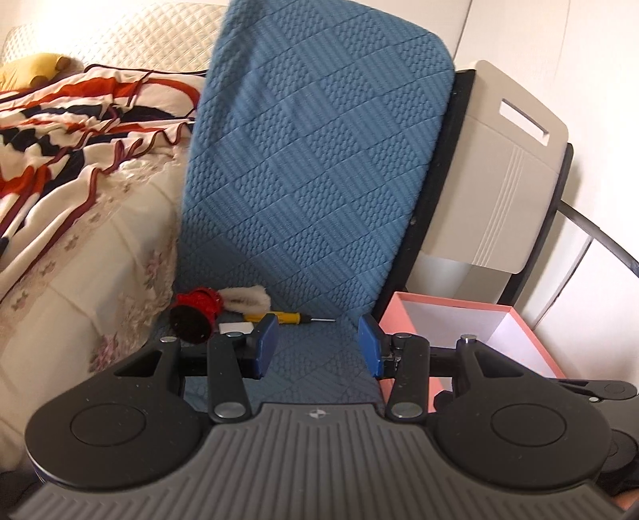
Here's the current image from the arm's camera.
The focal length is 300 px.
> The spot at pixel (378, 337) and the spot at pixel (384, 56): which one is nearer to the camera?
spot at pixel (378, 337)
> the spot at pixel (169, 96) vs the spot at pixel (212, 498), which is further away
spot at pixel (169, 96)
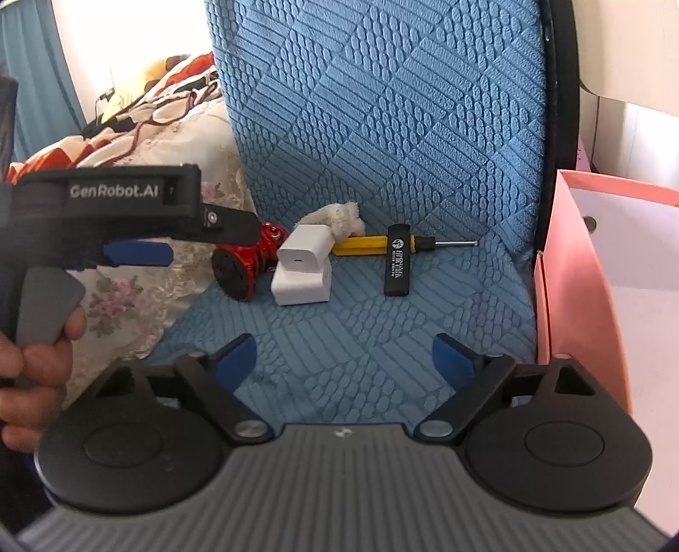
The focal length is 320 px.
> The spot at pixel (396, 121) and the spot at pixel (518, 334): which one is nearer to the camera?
spot at pixel (518, 334)
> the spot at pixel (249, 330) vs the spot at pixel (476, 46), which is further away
spot at pixel (249, 330)
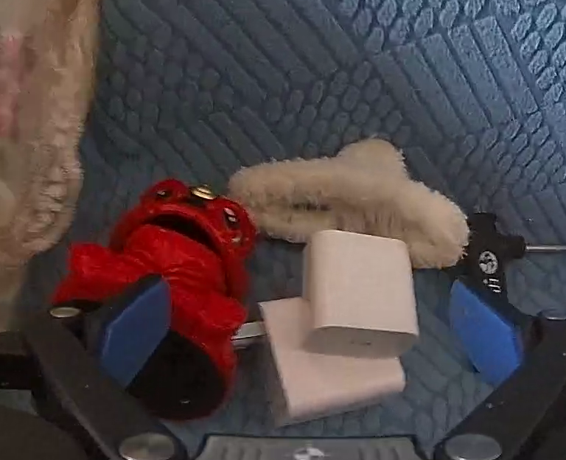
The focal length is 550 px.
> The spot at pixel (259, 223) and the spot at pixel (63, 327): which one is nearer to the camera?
spot at pixel (63, 327)
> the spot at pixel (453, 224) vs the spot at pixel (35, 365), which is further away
spot at pixel (453, 224)
